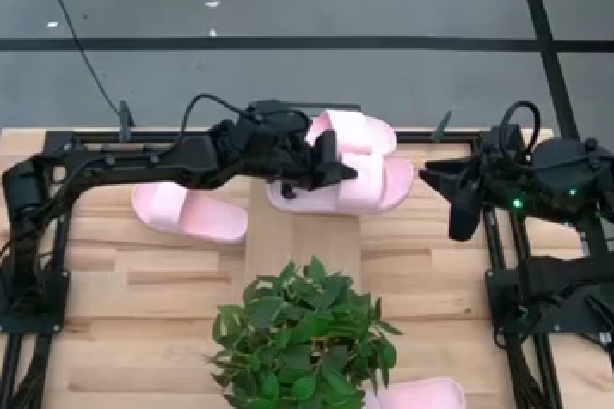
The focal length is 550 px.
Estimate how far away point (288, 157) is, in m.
0.839
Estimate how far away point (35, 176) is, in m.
0.723
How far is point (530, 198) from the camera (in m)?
0.661
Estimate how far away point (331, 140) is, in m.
0.795
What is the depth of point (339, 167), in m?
0.879
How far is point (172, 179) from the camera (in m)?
0.791
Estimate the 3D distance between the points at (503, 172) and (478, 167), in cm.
9.1
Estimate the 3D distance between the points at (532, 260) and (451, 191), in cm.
29.7
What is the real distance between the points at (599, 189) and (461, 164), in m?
0.174
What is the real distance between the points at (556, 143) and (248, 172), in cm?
42.0
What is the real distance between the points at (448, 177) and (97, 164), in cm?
45.7
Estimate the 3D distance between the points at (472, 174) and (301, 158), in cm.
25.0
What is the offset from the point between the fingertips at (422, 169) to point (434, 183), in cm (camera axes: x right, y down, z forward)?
0.9, 2.1, -2.5
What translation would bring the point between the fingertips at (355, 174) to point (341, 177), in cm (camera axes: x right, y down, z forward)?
-2.6, 0.8, -2.5
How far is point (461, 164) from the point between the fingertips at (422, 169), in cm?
5.3
